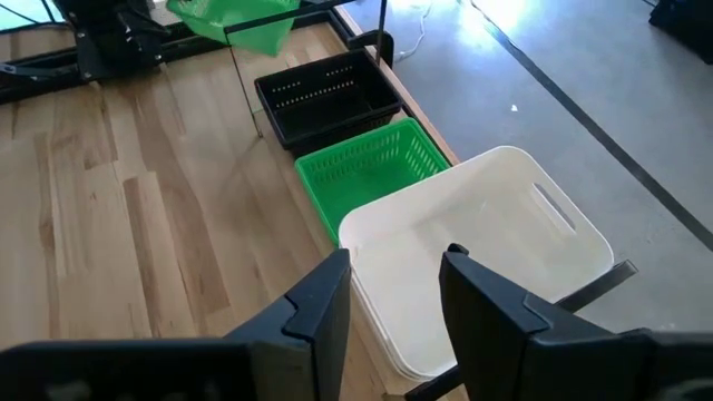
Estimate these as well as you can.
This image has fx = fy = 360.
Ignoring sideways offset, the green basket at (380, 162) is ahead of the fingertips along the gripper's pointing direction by 0.355 metres.
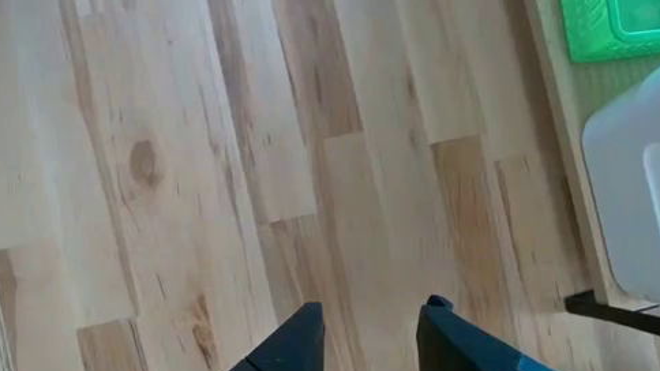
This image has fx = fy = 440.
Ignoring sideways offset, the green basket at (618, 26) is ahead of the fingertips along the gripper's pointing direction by 0.176 metres.
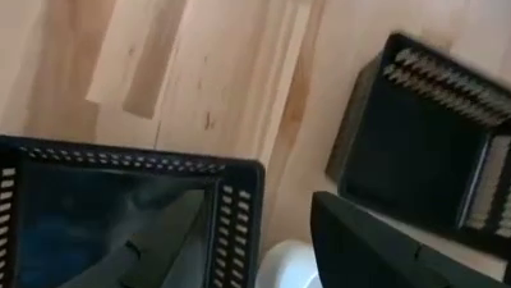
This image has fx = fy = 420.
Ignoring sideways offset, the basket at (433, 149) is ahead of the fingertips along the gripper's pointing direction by 0.211 metres.
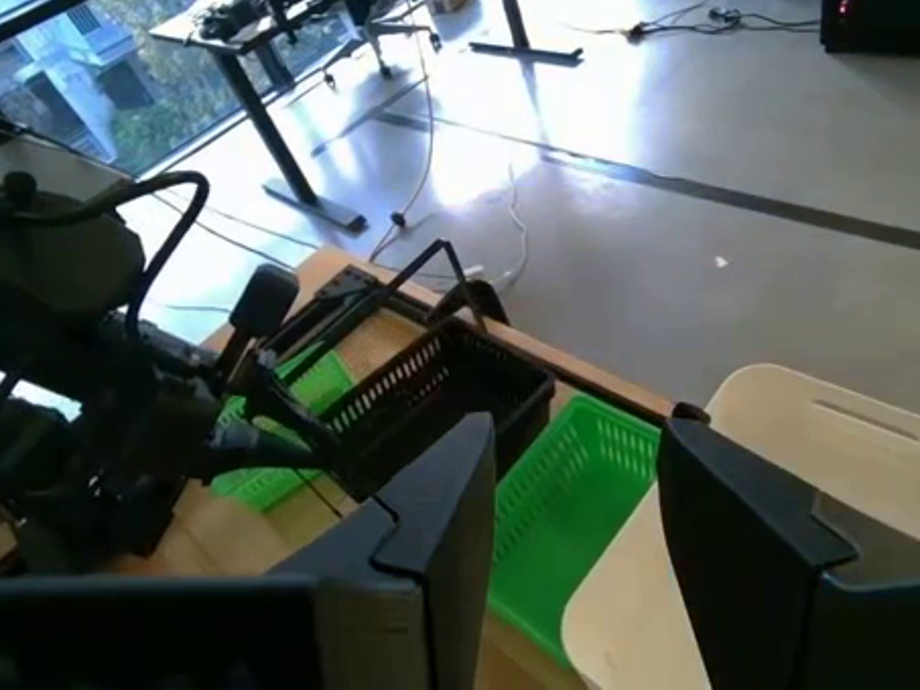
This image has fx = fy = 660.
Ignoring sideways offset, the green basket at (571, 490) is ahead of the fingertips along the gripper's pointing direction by 0.317 metres.
